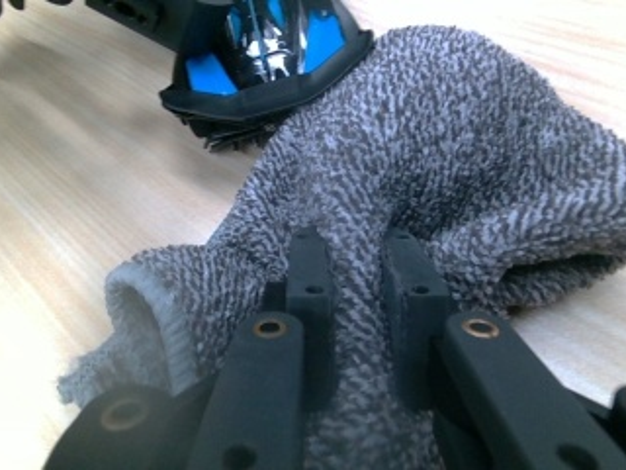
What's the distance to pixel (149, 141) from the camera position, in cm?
About 16.8 centimetres.
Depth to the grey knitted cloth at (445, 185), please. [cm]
About 9.1 centimetres.
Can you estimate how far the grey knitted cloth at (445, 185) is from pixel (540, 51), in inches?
About 4.1 inches.
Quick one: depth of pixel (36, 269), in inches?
About 5.9 inches.
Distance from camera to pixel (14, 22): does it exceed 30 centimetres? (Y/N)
N.
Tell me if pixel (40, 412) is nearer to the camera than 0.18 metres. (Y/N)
Y.
